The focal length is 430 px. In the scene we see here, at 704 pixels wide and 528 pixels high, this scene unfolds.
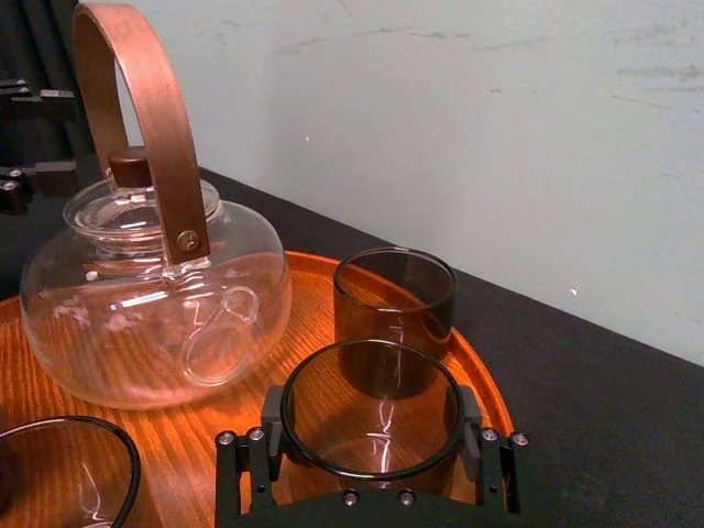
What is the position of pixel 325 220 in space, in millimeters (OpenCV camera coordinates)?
(-32, -54, 470)

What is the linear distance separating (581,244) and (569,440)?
0.466 ft

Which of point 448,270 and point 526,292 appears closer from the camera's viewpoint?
point 448,270

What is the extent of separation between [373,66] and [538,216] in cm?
19.0

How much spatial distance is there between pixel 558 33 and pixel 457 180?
12.2 cm

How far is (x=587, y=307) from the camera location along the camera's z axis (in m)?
0.312

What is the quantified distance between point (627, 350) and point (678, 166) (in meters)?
0.116

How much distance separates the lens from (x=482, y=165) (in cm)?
33.2

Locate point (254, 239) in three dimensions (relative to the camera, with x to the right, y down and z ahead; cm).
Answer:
(-5.7, -1.8, 24.7)

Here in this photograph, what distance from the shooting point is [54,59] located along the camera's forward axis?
79.6 cm

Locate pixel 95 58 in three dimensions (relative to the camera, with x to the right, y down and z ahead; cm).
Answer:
(-14.0, -11.4, 23.1)

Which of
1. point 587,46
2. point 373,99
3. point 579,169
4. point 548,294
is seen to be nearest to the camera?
point 587,46

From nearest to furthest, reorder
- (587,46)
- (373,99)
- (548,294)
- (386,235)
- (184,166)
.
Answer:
(184,166), (587,46), (548,294), (373,99), (386,235)

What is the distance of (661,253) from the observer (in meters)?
0.268

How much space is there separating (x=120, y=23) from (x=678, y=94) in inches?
11.05

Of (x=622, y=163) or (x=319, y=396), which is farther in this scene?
(x=622, y=163)

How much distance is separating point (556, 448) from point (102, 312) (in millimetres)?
229

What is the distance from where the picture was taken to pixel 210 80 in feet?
1.824

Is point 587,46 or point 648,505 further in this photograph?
point 587,46

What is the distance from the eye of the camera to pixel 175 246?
193mm

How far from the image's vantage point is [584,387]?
24.8 centimetres

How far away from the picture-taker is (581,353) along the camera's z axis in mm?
274

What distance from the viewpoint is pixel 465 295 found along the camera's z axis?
0.336m
